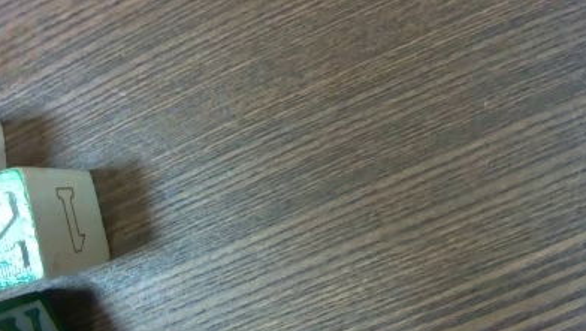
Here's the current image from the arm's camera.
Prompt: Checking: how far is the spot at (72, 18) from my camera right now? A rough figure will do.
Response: It's 160 mm away.

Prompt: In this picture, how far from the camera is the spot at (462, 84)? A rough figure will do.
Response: 135 mm or so.

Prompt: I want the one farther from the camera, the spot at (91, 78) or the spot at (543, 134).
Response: The spot at (91, 78), by depth.

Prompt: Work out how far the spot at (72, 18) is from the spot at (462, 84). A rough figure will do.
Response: Somewhere around 122 mm.

